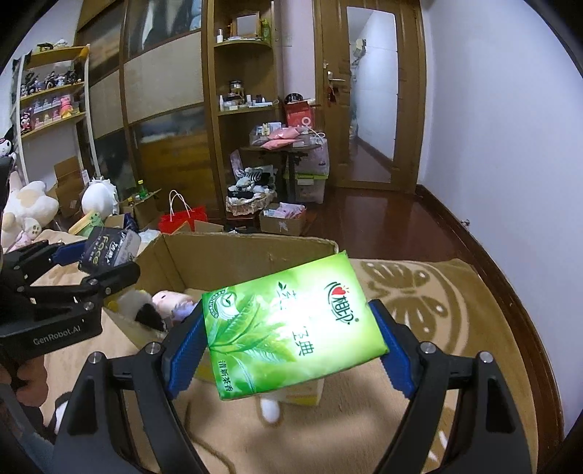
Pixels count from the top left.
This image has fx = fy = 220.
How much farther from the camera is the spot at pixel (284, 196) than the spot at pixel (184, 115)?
approx. 41.1 centimetres
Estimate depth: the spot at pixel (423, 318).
approx. 26.7 centimetres
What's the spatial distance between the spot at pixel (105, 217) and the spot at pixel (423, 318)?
approx. 135.6 centimetres
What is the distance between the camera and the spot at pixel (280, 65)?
approx. 122.2 centimetres
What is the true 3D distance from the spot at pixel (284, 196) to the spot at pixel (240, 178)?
approx. 36.9 centimetres
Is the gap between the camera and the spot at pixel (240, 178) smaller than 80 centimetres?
no
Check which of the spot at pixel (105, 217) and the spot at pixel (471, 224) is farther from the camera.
the spot at pixel (471, 224)
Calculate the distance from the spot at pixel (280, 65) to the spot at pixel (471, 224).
approx. 166.3 centimetres
